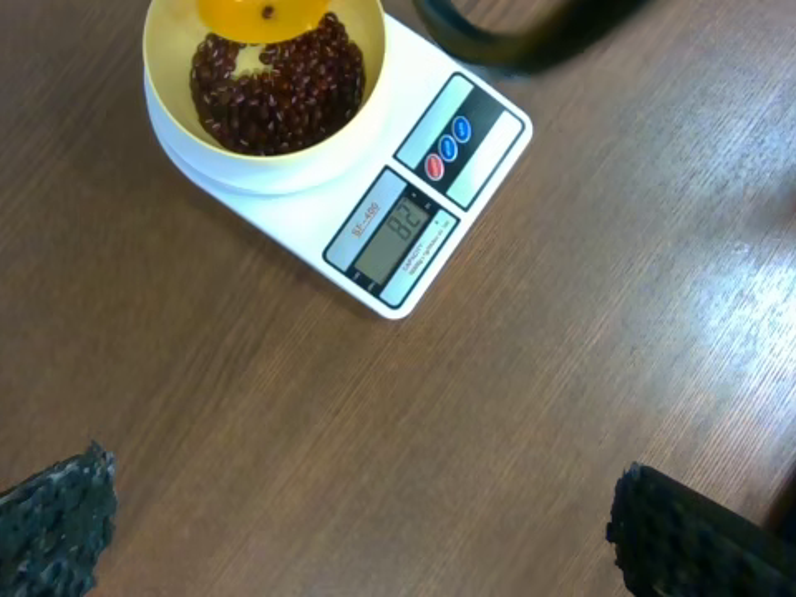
finger alignment to the bowl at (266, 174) - Left: 6 cm, up: 1 cm
the display at (395, 237) distance from viewpoint - 32 cm
gripper advance to level with the bowl - 21 cm
